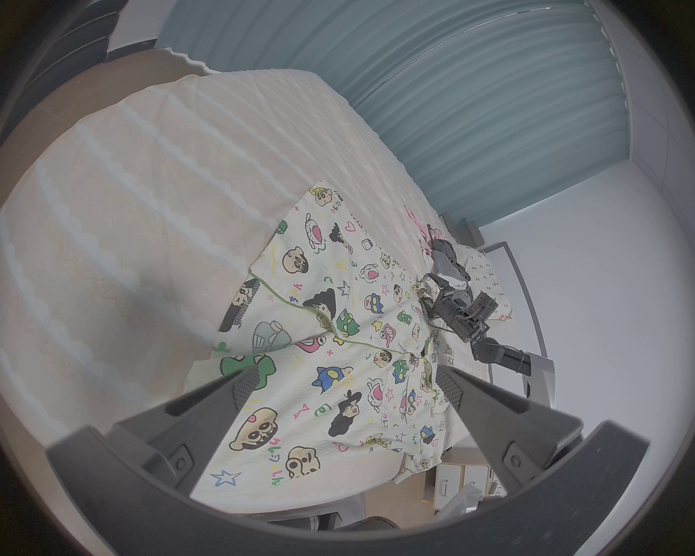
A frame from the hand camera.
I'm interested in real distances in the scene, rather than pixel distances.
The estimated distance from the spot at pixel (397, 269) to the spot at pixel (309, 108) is 579 mm.
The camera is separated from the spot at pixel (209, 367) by 124 mm.
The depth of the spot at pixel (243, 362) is 144 mm.
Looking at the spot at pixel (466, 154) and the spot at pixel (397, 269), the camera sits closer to the spot at pixel (397, 269).
